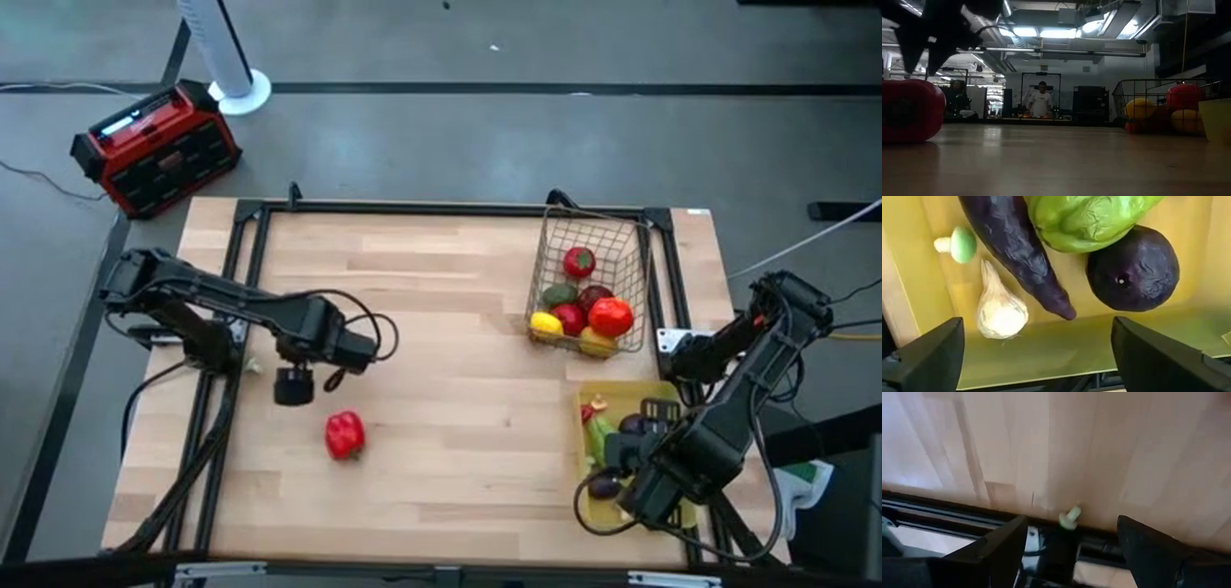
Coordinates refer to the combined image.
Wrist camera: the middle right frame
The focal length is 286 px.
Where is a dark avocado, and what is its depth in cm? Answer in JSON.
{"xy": [1136, 268], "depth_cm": 21.8}
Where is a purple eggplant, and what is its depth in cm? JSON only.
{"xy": [1010, 228], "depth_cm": 21.2}
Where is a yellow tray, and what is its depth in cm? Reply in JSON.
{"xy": [895, 256], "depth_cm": 22.9}
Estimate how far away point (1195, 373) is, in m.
0.066
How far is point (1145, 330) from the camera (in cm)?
9.2
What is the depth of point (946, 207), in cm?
24.1
